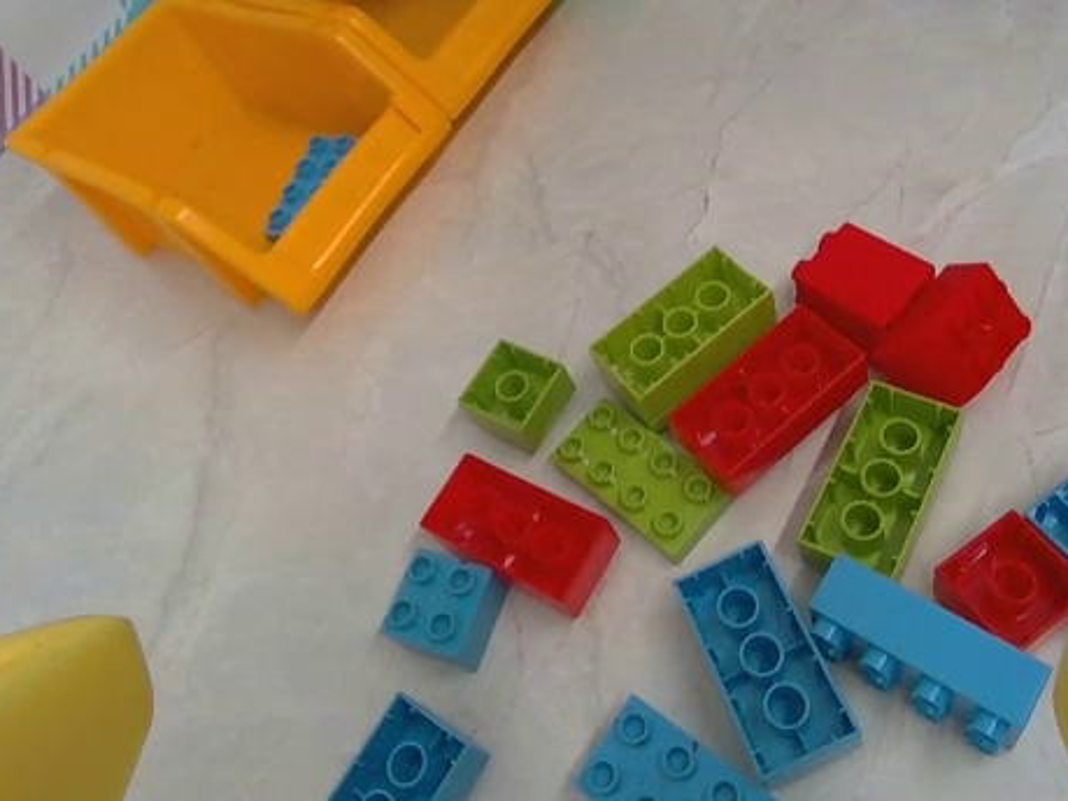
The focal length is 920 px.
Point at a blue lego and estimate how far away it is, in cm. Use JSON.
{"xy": [785, 702], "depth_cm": 26.9}
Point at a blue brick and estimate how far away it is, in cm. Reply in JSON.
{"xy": [966, 676], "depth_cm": 24.7}
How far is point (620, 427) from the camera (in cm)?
34.3
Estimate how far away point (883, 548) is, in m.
0.29
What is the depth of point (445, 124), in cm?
44.2
